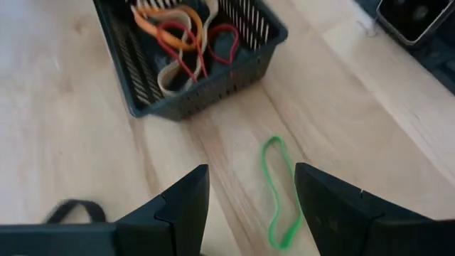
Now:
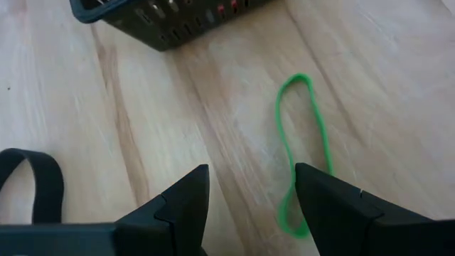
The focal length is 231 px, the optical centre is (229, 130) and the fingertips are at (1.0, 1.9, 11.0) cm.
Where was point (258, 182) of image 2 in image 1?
[252, 212]
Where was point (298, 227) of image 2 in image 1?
[282, 242]
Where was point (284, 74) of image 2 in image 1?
[265, 135]
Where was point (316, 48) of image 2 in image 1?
[284, 115]
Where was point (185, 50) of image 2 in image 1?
[194, 120]
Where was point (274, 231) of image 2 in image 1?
[265, 247]
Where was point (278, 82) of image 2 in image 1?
[261, 141]
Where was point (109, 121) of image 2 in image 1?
[140, 174]
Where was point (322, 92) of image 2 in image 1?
[292, 147]
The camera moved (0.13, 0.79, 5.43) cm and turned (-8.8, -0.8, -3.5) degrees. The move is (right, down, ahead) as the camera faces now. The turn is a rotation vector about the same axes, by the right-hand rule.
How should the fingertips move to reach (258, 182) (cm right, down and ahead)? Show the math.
In image 1: (252, 212)
Lens distortion: small
With the camera's turn undone = (252, 212) rotated by (8.8, 0.8, 3.5) degrees = (250, 175)
Disparity in x = 250 - 258 = -8 px, too small to triangulate
Estimated depth: about 11.3 cm
Right of the camera = (x - centre x) * depth / focal length = (258 - 229) * 11.3 / 231 = 1.4 cm
Down from the camera = (y - centre y) * depth / focal length = (182 - 130) * 11.3 / 231 = 2.5 cm
From the fingertips = (right, down, depth) - fingertips = (1.4, 2.5, 11.3) - (1.0, 1.9, 11.0) = (0.4, 0.6, 0.3) cm
Would the fingertips close on that exact spot? yes
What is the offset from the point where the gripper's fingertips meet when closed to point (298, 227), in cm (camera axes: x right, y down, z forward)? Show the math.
In image 1: (282, 242)
Lens distortion: small
With the camera's turn undone = (282, 242) rotated by (8.8, 0.8, 3.5) degrees = (277, 204)
Disparity in y = 204 - 227 = -23 px
Pixels from centre = 204 - 130 = 74 px
Depth = (focal length * move down - pixels from centre * move ahead) / disparity = (231 * 0.79 - 74 * 5.43) / (-23) = (182.49 - 401.82) / (-23) = -219.33 / (-23) = 9.5 cm
Right of the camera = (x - centre x) * depth / focal length = (298 - 229) * 9.5 / 231 = 2.8 cm
Down from the camera = (y - centre y) * depth / focal length = (227 - 130) * 9.5 / 231 = 4.0 cm
From the fingertips = (right, down, depth) - fingertips = (2.8, 4.0, 9.5) - (1.0, 1.9, 11.0) = (1.8, 2.1, -1.5) cm
Would the fingertips close on that exact spot? maybe
